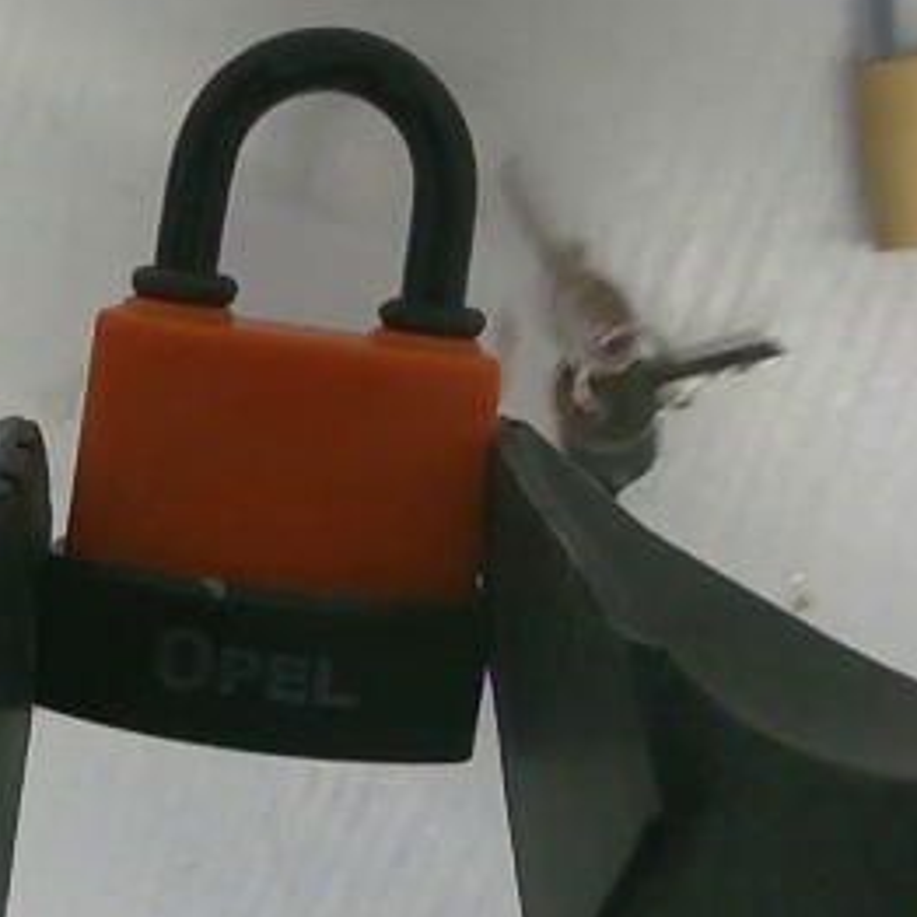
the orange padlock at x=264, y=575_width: 41 millimeters.
